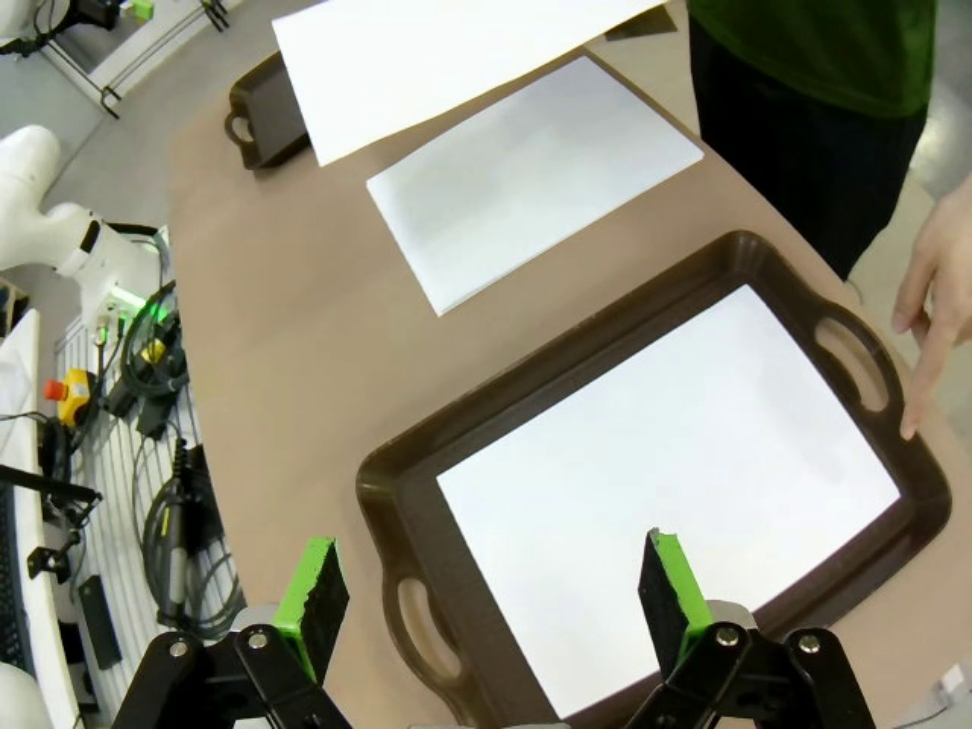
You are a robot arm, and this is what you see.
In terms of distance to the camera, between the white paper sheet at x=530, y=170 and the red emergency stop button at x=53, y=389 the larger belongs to the red emergency stop button.
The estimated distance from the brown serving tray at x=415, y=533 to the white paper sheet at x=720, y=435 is 0.245 metres.
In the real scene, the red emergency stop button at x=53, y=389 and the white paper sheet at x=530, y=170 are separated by 0.876 metres, point to point.
